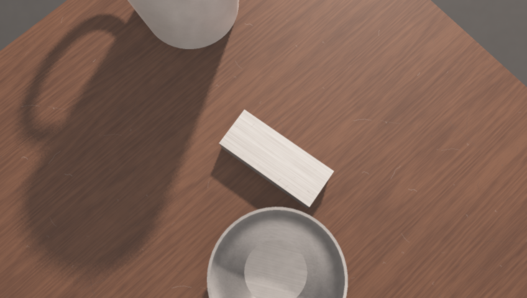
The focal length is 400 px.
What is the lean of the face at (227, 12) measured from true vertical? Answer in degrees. 5
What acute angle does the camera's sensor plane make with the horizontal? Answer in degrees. 12
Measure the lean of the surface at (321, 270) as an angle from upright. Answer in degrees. 45
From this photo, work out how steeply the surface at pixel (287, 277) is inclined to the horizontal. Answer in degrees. 0
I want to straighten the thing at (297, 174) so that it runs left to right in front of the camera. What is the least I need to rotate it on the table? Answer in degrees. 36
